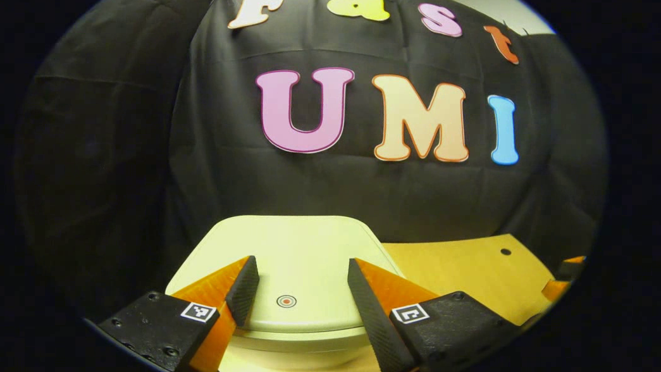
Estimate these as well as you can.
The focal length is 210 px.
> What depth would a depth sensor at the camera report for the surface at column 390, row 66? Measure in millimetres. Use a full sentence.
The z-distance from the camera to the surface at column 390, row 66 is 517 millimetres.
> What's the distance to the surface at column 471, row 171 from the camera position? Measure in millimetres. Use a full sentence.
In this image, the depth of the surface at column 471, row 171 is roughly 592 millimetres.
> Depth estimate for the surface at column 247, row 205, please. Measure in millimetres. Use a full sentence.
The estimated depth of the surface at column 247, row 205 from the camera is 714 millimetres.
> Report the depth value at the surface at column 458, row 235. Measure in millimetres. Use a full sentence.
From where the picture was taken, the surface at column 458, row 235 is about 666 millimetres away.
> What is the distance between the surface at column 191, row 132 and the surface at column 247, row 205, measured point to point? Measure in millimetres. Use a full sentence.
The straight-line distance between the surface at column 191, row 132 and the surface at column 247, row 205 is 395 millimetres.
